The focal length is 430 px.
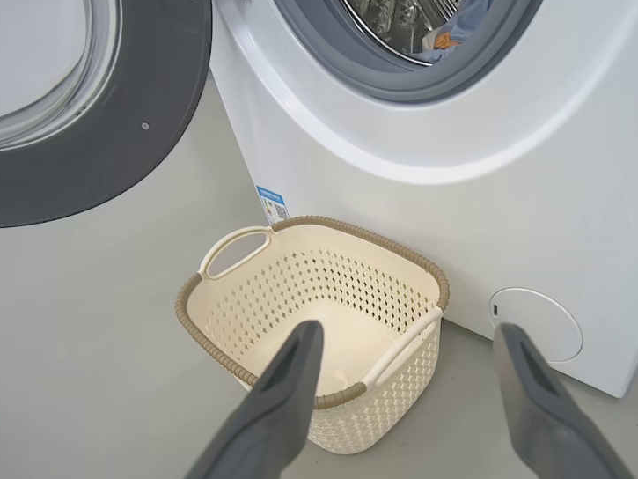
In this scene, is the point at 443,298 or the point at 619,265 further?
the point at 443,298

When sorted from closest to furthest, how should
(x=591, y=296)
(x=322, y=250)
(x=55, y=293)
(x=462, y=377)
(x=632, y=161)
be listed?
1. (x=632, y=161)
2. (x=591, y=296)
3. (x=462, y=377)
4. (x=322, y=250)
5. (x=55, y=293)

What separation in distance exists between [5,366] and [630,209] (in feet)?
2.678

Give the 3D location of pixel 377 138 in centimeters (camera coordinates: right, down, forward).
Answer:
(6.2, -10.7, 46.2)

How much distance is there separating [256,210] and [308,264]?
1.026ft

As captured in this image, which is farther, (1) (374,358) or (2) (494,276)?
(1) (374,358)

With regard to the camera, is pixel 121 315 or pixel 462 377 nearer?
pixel 462 377

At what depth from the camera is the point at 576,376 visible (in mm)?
406

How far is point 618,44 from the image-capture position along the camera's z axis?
243mm

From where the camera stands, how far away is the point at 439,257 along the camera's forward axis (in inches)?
18.33

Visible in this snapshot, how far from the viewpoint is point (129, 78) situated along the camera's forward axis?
478mm

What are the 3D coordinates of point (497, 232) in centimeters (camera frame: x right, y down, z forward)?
(16.8, -0.7, 38.6)

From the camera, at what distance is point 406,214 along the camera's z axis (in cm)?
46.9

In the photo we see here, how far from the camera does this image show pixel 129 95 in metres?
0.485

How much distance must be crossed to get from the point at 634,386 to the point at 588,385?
0.185 feet

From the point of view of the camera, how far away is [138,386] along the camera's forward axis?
585mm

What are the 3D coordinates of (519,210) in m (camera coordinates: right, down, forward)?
(0.174, -0.026, 0.354)

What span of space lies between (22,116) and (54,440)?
0.369 metres

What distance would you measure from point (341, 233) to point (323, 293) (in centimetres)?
11.3

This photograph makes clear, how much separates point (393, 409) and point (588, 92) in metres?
0.315

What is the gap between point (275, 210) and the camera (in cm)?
68.6

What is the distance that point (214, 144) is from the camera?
3.948 ft

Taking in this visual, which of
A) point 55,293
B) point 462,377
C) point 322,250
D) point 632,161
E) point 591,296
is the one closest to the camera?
point 632,161
